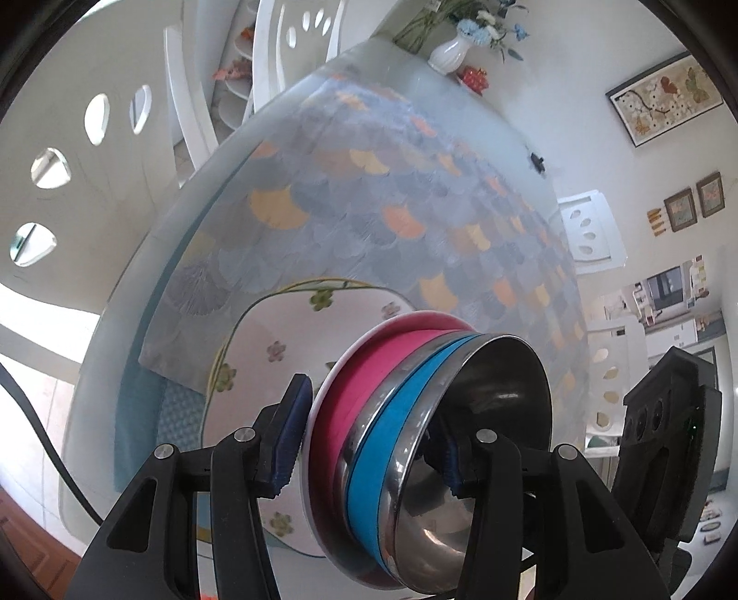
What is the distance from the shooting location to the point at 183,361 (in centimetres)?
16.8

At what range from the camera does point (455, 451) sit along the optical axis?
7.6 centimetres

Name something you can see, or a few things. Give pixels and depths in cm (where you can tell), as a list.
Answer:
- white floral plate (286, 346): 17.6 cm
- pink bowl (365, 383): 9.5 cm
- scale-patterned cloth (369, 185): 30.3 cm
- blue band (377, 455)

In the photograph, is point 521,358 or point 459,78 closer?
point 521,358

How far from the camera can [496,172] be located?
1.688 feet

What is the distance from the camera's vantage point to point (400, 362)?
3.71 inches

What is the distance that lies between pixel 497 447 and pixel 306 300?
0.14m

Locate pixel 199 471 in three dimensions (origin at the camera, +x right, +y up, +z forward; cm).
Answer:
(-5.1, -5.0, 6.5)

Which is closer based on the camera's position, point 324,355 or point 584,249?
point 324,355

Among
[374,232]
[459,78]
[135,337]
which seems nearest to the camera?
[135,337]

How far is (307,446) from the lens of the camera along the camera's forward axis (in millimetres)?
92

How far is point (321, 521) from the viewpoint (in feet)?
0.26

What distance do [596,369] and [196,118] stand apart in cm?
95.8

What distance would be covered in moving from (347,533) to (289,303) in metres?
0.13

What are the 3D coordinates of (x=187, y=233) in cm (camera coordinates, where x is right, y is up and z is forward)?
(-14.8, 6.2, 19.5)

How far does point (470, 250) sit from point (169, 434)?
391 millimetres

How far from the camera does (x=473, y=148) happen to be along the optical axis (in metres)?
0.50

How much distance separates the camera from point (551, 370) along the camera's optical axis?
0.41m
